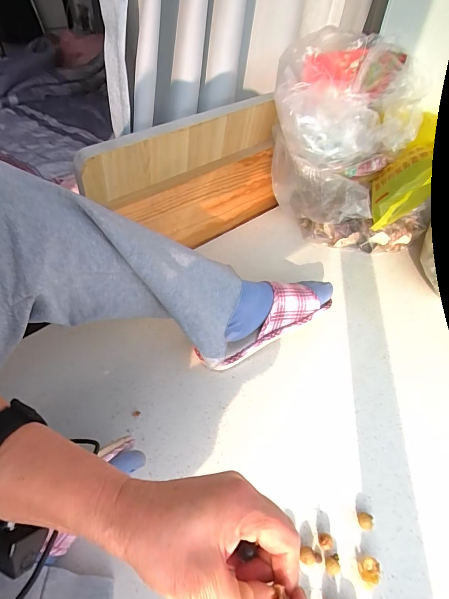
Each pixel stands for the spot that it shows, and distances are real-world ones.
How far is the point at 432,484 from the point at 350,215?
0.48 metres

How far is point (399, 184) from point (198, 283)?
0.44 metres

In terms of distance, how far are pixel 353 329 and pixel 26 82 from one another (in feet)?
6.28

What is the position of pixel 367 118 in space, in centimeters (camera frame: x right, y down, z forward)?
(27.3, -34.6, 67.8)

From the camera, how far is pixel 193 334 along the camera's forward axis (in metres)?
0.47

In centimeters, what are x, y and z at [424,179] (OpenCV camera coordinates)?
(36.0, -21.5, 64.0)

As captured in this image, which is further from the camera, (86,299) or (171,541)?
(86,299)

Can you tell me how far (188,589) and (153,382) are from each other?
1.220 ft

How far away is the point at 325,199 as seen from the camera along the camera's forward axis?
0.72m

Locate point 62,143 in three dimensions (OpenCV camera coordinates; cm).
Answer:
(-68.7, -66.0, 150.6)

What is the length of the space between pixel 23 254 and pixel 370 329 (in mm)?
547

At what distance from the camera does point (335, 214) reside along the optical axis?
73.6 centimetres

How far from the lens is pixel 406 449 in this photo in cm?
49.6

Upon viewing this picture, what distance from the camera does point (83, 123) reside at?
61.36 inches

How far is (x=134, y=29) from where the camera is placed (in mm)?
555

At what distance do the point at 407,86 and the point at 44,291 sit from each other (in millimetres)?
720

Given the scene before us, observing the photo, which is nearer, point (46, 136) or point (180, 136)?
point (180, 136)

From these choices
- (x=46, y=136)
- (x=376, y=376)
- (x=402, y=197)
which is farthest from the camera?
(x=46, y=136)

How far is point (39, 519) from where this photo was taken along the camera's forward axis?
0.763 ft

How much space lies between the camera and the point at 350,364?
586 mm

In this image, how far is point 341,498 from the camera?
17.77 inches

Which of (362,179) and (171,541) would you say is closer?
(171,541)

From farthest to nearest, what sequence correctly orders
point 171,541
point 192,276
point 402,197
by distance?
point 402,197
point 192,276
point 171,541
